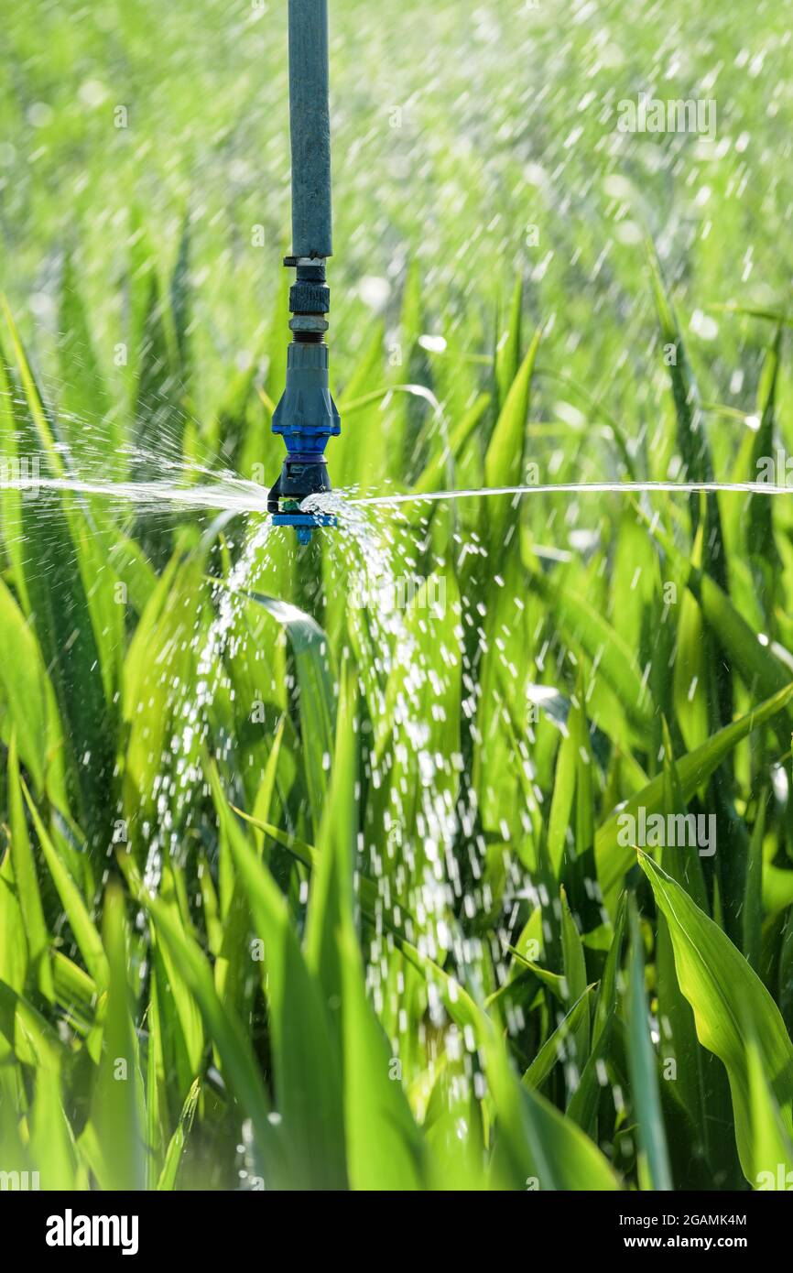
hey which is further back, the hose connector at [306, 402] or the green leaf at [294, 1028] the hose connector
What width must the gripper clear to close on the hose connector at [306, 402]? 0.044 meters
How much length does the hose connector at [306, 402] have? 0.233 meters
Next, the distance between the hose connector at [306, 402] and the green leaf at [294, 1028]. 0.491 meters
